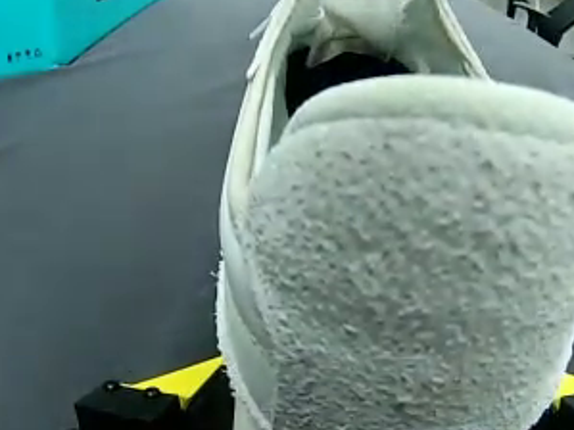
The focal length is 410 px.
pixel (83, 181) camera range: 8.5 in
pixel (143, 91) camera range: 12.0 in
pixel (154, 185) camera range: 8.3 in
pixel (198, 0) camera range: 22.7 in
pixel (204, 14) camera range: 19.7 in
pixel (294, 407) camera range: 2.6 in
